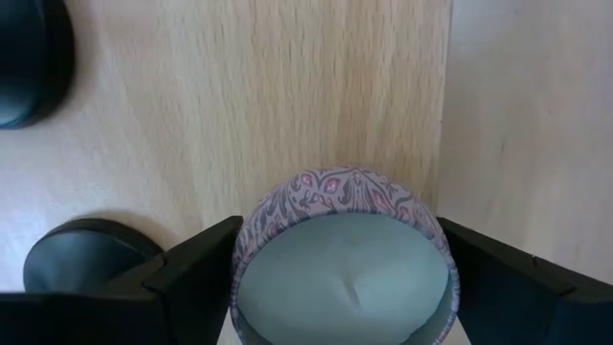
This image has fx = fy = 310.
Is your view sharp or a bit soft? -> It's a bit soft and slightly blurry, though the main shapes are still clear.
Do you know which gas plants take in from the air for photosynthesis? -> Carbon dioxide
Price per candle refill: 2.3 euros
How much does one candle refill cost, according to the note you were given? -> 2.3 euros
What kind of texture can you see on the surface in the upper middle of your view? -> It has a light brown wood grain running roughly up and down.
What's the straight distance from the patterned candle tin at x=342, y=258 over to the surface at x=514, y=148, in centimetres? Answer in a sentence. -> The surface at x=514, y=148 lies at a distance from the patterned candle tin at x=342, y=258 of about 9.6 centimeters.
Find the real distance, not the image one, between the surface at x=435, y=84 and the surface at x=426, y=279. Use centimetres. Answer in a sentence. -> The real-world distance between the surface at x=435, y=84 and the surface at x=426, y=279 is approximately 5.1 centimeters.
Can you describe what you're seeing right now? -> I see a round, pale-topped object with a pink patterned rim between my black gripper fingers, over a light wood-grain surface with two dark rounded objects to the left.
